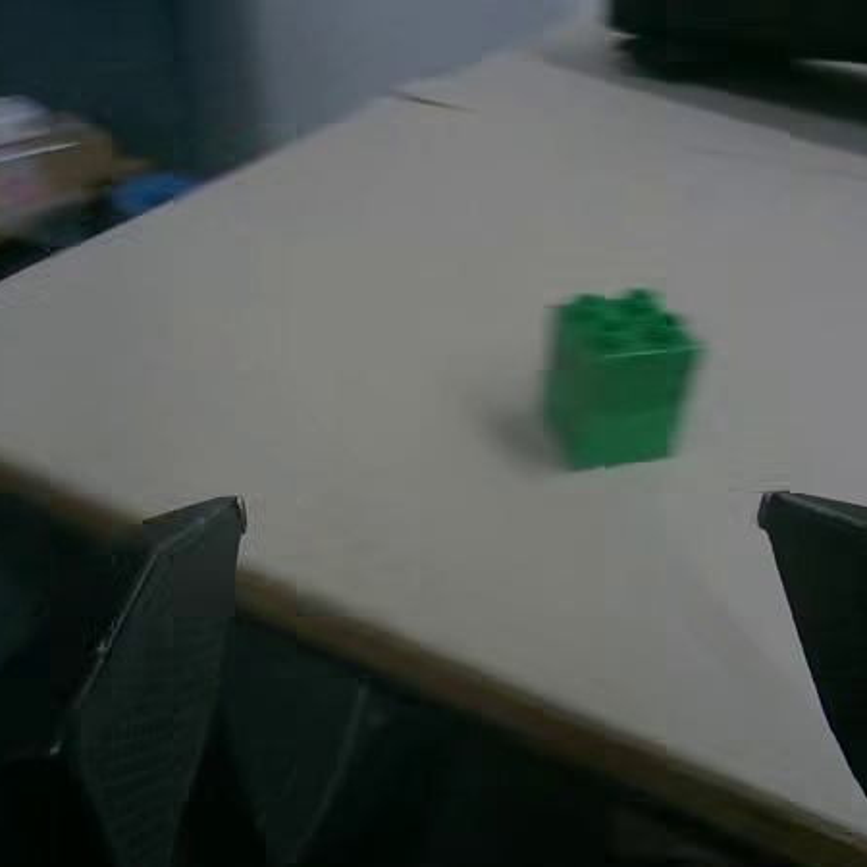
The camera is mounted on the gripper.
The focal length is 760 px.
Query: The green cube at (621, 380) width? In centimetres, please.
Result: 4.4 centimeters or so.
Query: Tell me the distance from the camera to the green cube at (621, 380). In centimetres, please.
Result: Close to 19.2 centimeters.
